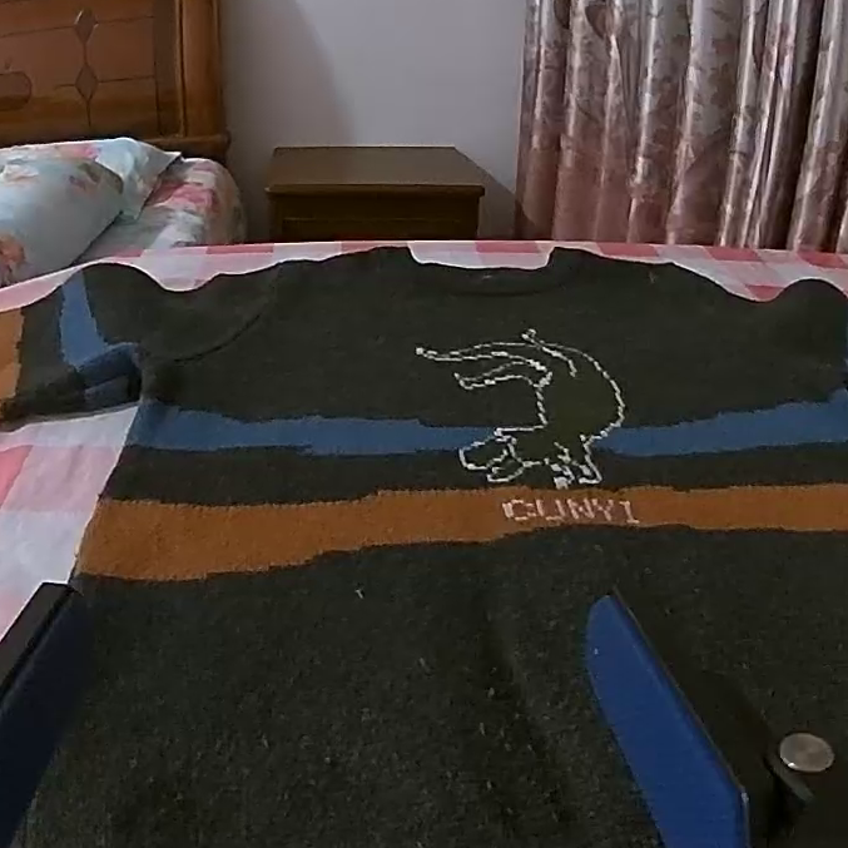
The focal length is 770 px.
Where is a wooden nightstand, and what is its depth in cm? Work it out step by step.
Location: (343, 192)
Opposite edges: (267, 193), (481, 193)
Size in the image = 481 − 267 = 214 px
Real size ≈ 45.2 cm
Depth = focal length × real size / size in the image = 770 × 45.2 / 214 = 162.6 cm
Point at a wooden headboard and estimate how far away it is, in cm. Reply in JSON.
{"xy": [93, 34], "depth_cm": 162.5}
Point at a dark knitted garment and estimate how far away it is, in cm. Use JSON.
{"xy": [337, 797], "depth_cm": 21.4}
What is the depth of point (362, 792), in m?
0.21
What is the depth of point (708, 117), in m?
0.91
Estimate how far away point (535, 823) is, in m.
0.20
